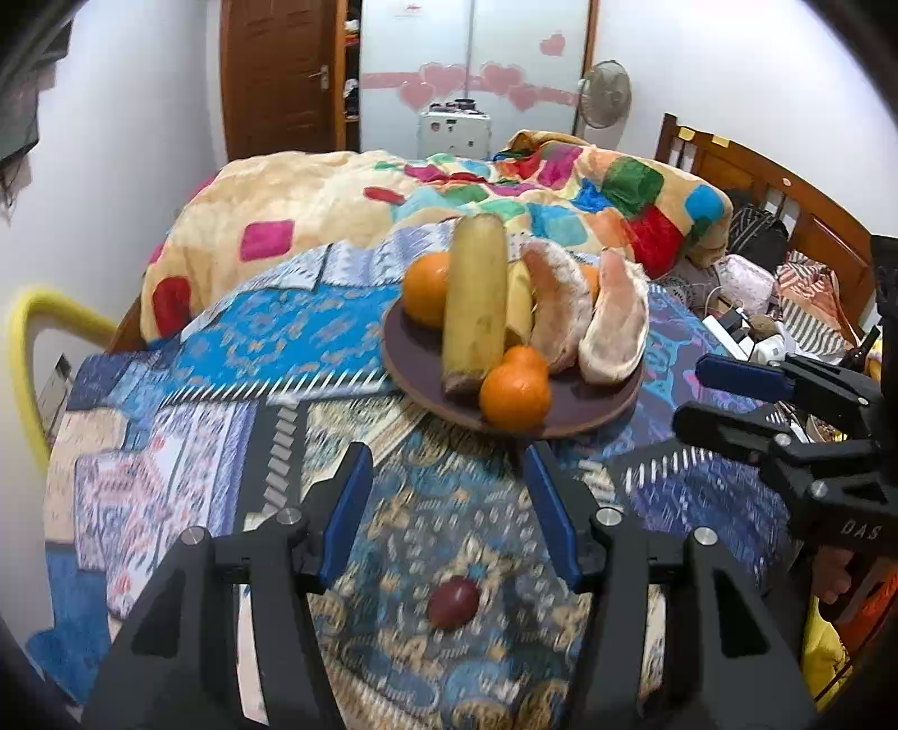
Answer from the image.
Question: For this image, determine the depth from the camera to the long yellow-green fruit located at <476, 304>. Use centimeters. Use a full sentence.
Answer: The long yellow-green fruit located at <476, 304> is at a depth of 18.9 centimeters.

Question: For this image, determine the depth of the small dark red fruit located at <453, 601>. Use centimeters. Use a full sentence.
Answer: The small dark red fruit located at <453, 601> is at a depth of 11.8 centimeters.

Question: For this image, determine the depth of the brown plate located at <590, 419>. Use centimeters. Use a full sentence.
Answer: The brown plate located at <590, 419> is at a depth of 18.6 centimeters.

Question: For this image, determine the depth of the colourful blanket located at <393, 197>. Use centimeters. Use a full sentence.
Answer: The colourful blanket located at <393, 197> is at a depth of 59.0 centimeters.

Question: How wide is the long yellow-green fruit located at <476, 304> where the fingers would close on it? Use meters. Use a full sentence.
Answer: The long yellow-green fruit located at <476, 304> measures 0.035 meters across.

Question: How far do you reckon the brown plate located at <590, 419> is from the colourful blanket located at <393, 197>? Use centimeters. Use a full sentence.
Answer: Taking depth into account, the brown plate located at <590, 419> and the colourful blanket located at <393, 197> are 56.2 centimeters apart.

